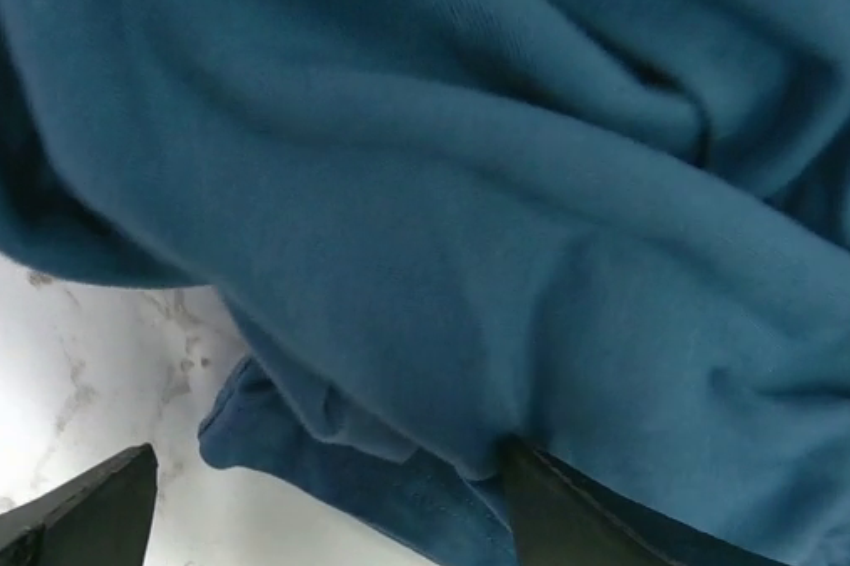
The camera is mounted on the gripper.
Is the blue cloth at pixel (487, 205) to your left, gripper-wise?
No.
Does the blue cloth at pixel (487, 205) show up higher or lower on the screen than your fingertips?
Higher.
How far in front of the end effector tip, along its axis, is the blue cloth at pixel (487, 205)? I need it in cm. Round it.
Approximately 3 cm.
